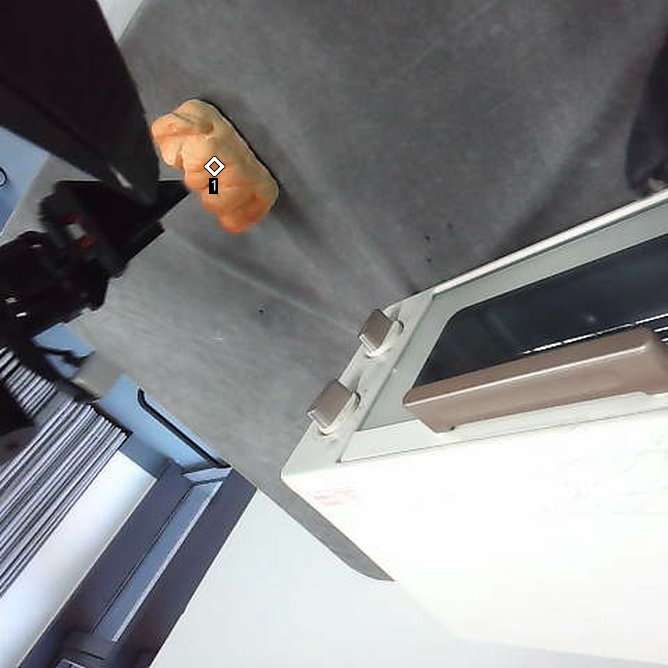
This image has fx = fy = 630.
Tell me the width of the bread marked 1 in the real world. Best guess: 0.059 m.
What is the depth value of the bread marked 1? 0.478 m from the camera.
